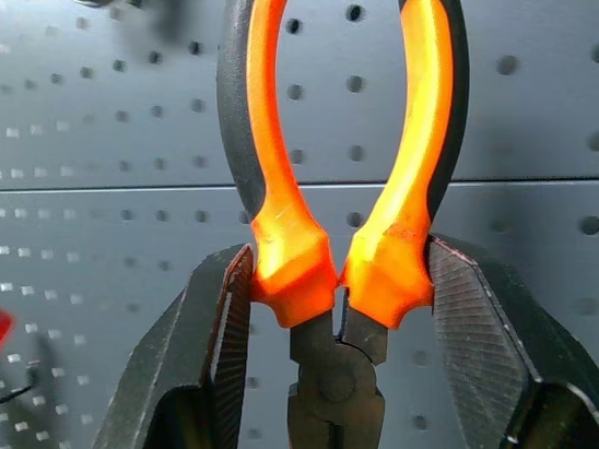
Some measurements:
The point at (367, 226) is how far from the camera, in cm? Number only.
9.2
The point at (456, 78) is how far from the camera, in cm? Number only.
8.6
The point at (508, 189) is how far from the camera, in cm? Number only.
15.2
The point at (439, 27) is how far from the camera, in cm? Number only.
8.5
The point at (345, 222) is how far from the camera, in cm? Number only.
17.9
